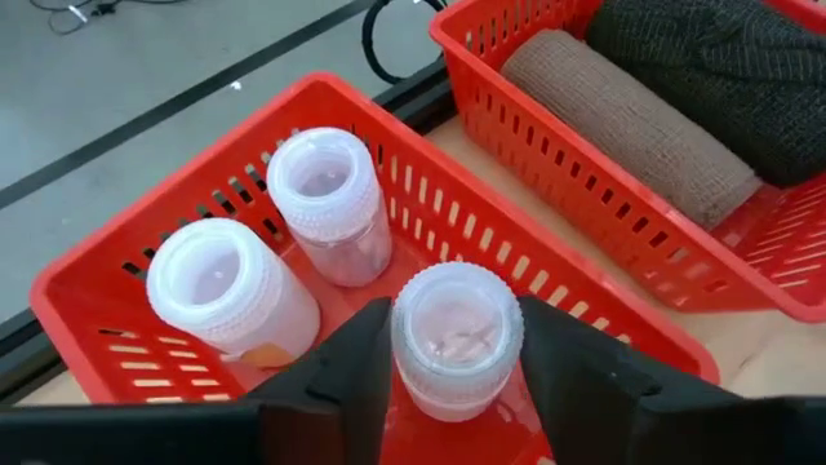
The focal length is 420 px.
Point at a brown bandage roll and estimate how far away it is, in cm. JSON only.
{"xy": [620, 123], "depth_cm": 16.2}
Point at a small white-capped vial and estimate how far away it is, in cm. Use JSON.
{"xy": [454, 339], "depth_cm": 9.6}
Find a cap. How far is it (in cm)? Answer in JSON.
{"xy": [403, 355], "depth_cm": 9.6}
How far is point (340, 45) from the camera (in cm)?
136.6
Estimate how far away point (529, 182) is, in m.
0.179
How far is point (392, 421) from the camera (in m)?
0.148
